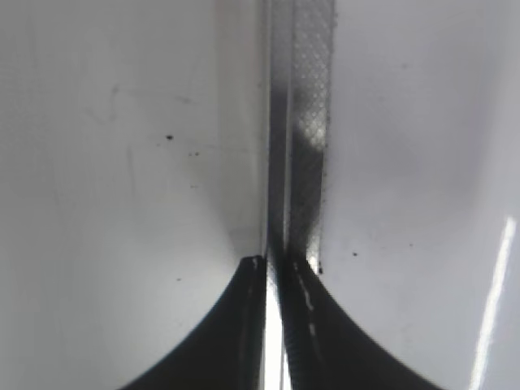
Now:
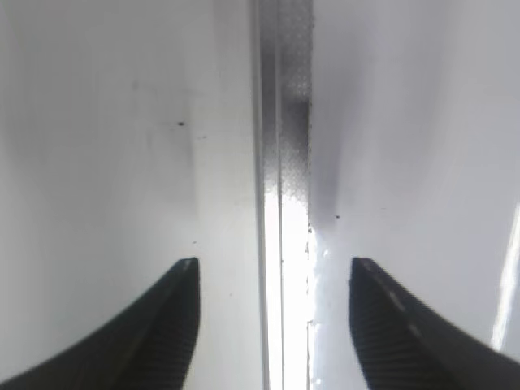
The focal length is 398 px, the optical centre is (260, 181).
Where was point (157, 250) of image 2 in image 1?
[121, 287]
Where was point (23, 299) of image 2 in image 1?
out of view
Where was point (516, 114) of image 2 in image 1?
out of view
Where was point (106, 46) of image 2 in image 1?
[55, 24]
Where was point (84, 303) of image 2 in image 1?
[29, 350]
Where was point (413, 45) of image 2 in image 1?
[456, 37]
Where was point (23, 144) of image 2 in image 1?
out of view
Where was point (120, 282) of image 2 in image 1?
[74, 325]
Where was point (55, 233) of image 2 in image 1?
out of view
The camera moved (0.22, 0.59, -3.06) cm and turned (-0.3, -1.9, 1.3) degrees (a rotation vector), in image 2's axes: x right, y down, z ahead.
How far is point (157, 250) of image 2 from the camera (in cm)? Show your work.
In image 1: (121, 287)
Lens distortion: small
Without the rotation = (121, 287) rotated by (0.3, 1.9, -1.3) degrees = (138, 287)
Parallax in y = 287 - 250 = 37 px
Pixels from centre = 287 - 181 = 106 px
Depth = (focal length × move down - pixels from centre × move ahead) / parallax = (398 × 0.59 - 106 × (-3.06)) / 37 = (234.82 - (-324.36)) / 37 = 559.18 / 37 = 15.1 cm
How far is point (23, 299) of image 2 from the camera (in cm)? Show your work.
In image 1: out of view, so can't triangulate
Estimated depth ≈ 15.9 cm
